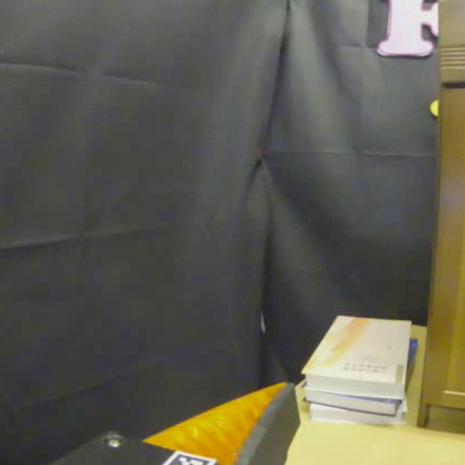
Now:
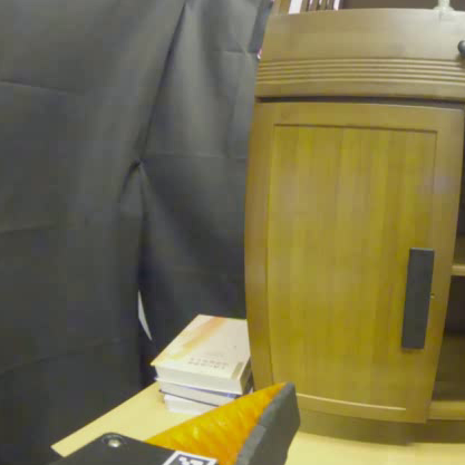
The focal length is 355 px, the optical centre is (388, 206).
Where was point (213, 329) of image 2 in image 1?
[359, 331]
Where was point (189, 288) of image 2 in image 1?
[316, 289]
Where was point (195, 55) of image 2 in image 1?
[311, 50]
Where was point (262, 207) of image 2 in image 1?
[461, 199]
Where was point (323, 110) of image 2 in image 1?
out of view
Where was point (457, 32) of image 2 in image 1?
out of view
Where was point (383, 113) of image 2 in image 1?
out of view
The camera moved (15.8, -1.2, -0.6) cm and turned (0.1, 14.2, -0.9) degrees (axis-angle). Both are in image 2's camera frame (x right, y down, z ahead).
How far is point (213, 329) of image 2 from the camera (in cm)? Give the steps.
In image 1: (359, 331)
Lens distortion: too large to triangulate
Depth by eye: about 72.1 cm
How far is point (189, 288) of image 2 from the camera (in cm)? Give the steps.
In image 1: (316, 289)
Lens distortion: too large to triangulate
Depth by eye: about 100.1 cm
